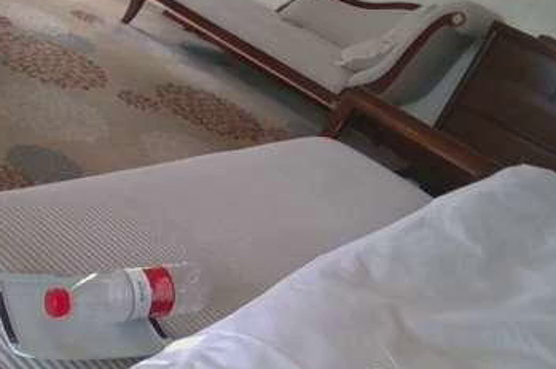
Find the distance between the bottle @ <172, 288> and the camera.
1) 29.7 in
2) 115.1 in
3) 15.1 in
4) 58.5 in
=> 1) 29.7 in
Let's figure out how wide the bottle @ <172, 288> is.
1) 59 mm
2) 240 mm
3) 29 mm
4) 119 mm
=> 1) 59 mm
